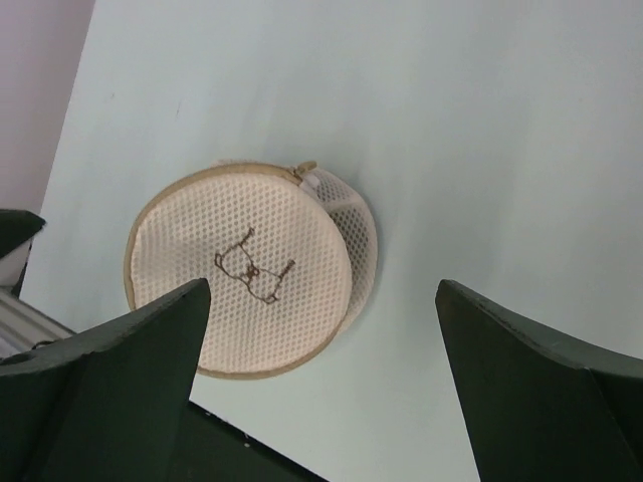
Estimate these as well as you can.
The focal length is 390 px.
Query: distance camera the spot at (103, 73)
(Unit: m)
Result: 0.565 meters or so.
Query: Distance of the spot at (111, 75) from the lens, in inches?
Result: Depth: 21.9 inches.
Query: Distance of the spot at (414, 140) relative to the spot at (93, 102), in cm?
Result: approx 48.4 centimeters
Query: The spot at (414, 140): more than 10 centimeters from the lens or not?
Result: Yes
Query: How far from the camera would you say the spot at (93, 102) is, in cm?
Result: Close to 56.6 centimeters.
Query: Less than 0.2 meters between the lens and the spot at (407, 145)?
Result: No
